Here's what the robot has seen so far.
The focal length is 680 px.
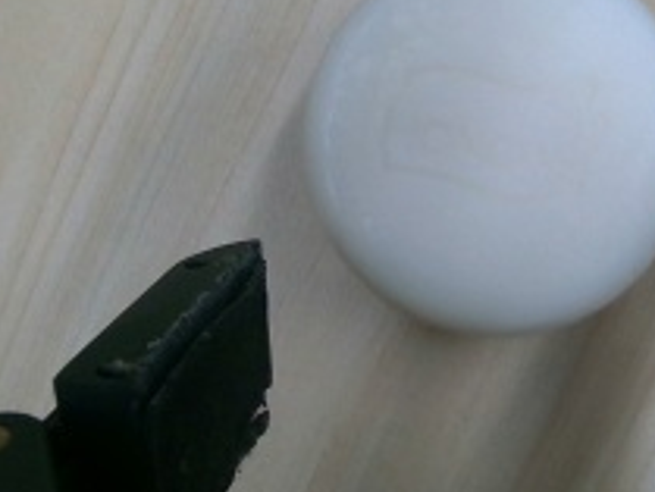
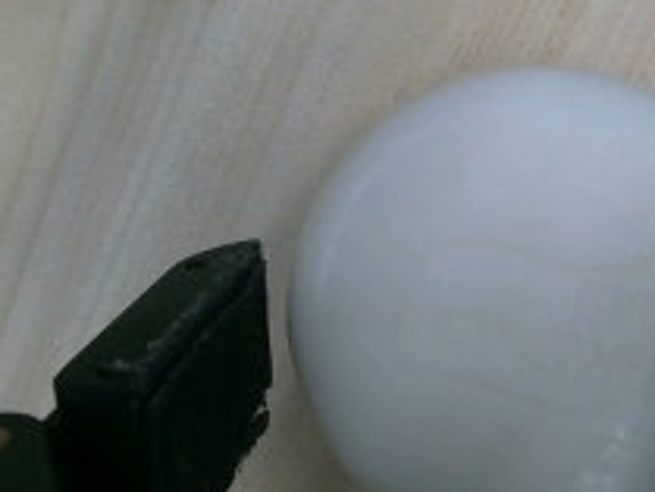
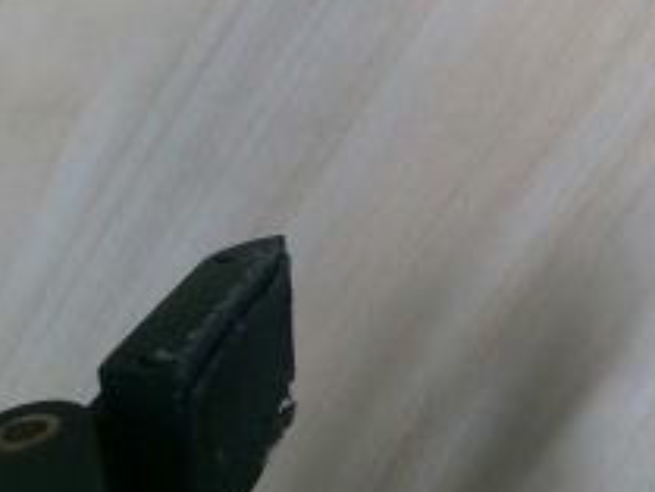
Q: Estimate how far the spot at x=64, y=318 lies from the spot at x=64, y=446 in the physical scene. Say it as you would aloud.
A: nine centimetres
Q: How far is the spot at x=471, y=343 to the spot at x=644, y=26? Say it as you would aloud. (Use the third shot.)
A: eight centimetres
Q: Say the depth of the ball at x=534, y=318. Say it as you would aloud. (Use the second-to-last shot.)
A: seven centimetres
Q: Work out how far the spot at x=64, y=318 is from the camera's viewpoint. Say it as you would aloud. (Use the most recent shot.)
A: fifteen centimetres
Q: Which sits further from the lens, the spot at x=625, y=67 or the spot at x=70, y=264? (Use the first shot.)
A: the spot at x=70, y=264
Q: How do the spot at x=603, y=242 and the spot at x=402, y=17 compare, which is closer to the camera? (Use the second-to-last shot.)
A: the spot at x=603, y=242
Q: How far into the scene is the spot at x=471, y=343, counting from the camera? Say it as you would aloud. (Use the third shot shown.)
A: thirteen centimetres
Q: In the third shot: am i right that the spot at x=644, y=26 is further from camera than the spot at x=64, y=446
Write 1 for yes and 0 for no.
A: 1
